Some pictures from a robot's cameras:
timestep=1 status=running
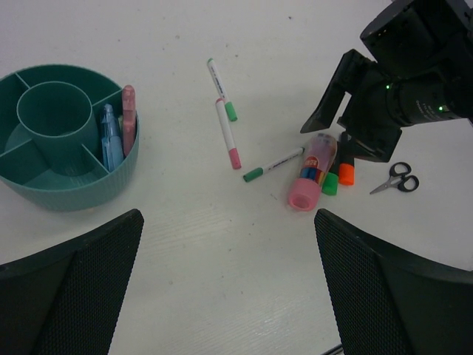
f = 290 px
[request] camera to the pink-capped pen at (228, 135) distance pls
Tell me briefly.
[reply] The pink-capped pen at (228, 135) sits about 44.8 centimeters away.
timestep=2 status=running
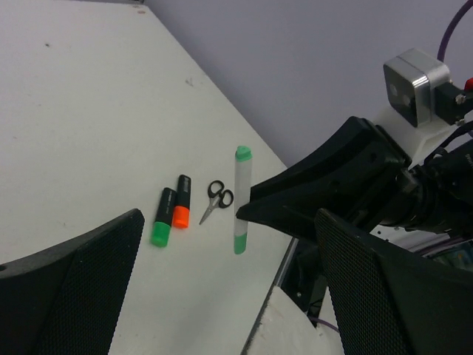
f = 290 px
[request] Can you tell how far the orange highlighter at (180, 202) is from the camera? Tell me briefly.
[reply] The depth is 48.9 centimeters.
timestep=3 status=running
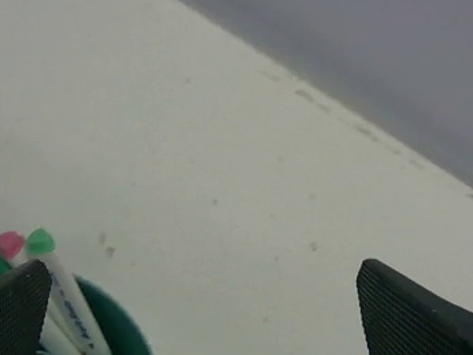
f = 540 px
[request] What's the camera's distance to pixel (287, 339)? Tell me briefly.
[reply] Somewhere near 41.9 centimeters.
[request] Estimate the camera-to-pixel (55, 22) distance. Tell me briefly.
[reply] The depth is 42.6 centimeters.
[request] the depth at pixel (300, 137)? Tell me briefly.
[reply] I'd say 50.5 centimeters.
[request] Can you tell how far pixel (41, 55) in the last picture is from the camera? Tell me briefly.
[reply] That's 41.0 centimeters.
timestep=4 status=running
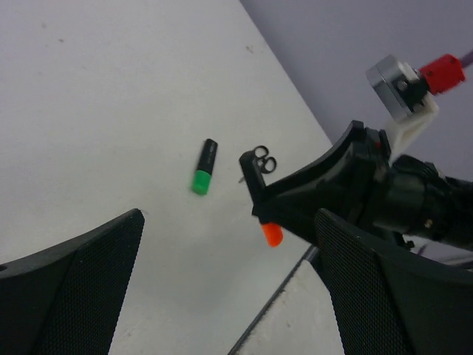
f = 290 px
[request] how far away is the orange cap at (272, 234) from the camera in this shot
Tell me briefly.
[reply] The orange cap at (272, 234) sits about 29.9 centimeters away.
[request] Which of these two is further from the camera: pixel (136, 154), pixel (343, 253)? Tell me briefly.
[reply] Pixel (136, 154) is further.
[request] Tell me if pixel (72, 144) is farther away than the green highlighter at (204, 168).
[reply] no
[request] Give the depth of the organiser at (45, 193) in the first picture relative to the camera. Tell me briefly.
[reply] Maybe 26.7 centimeters.
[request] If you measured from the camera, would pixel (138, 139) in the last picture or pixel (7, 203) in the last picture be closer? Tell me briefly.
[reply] Pixel (7, 203) in the last picture is closer to the camera.
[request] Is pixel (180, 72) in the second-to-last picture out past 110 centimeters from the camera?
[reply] no
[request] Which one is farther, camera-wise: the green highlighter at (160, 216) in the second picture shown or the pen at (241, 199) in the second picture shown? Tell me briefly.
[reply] My answer is the green highlighter.
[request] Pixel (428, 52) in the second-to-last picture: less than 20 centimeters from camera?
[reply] no
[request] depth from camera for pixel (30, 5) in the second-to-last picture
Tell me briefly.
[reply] Looks like 42.1 centimeters.
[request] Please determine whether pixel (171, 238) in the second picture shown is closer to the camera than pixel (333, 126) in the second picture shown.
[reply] yes
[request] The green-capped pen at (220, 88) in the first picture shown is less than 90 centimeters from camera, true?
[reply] yes
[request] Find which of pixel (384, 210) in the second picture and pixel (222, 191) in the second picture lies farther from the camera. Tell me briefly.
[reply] My answer is pixel (222, 191) in the second picture.
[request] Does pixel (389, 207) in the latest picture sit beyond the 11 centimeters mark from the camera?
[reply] yes
